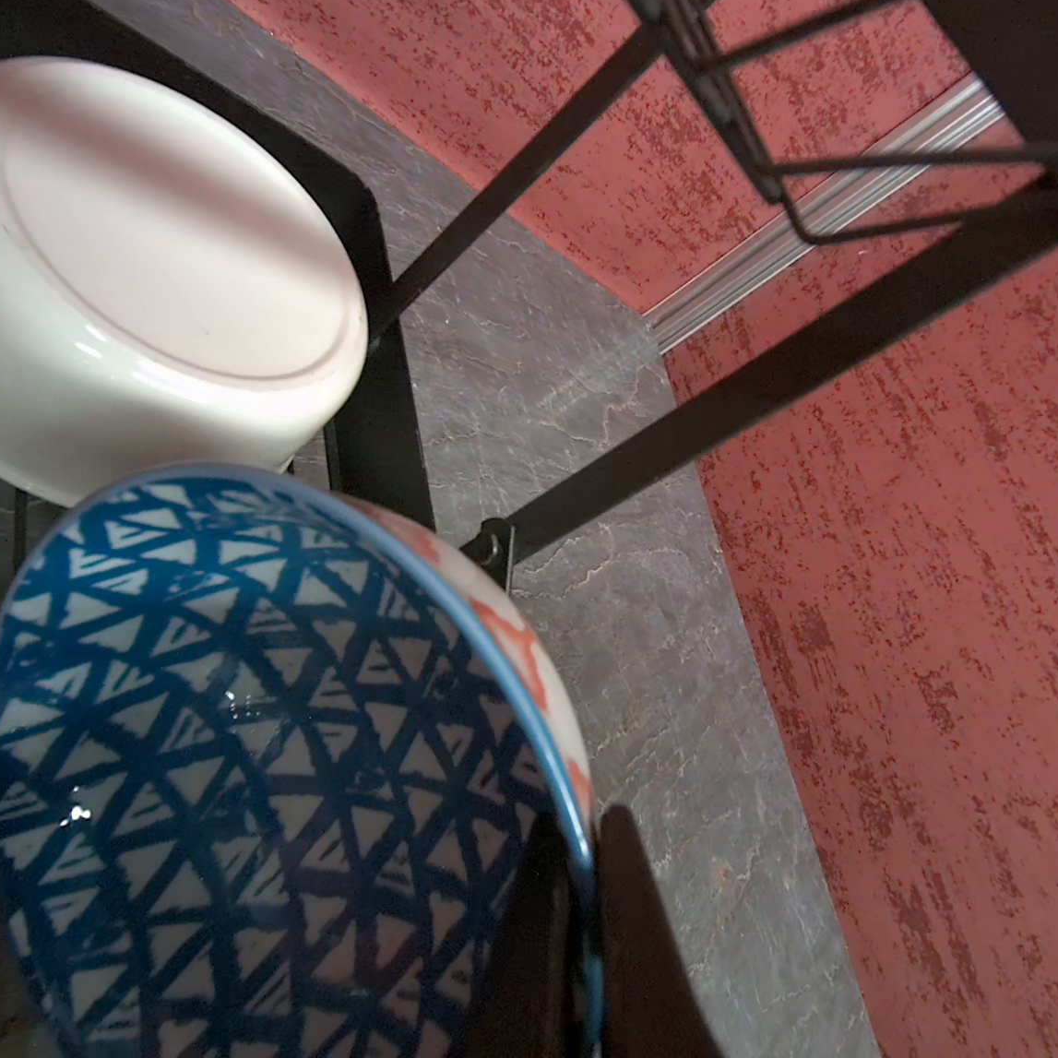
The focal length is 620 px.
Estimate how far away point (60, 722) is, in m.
0.117
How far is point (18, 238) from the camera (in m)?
0.125
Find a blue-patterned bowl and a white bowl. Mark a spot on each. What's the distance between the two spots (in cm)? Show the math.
Blue-patterned bowl: at (279, 755), depth ≈ 14.1 cm
White bowl: at (112, 291), depth ≈ 13.5 cm
Gap across the image ≈ 10.2 cm
Depth gap = 14.1 - 13.5 = 0.6 cm
Straight-line distance = sqrt(gap across the image^2 + depth gap^2) = sqrt(10.2^2 + 0.6^2) = 10.2 cm
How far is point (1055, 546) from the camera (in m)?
0.451
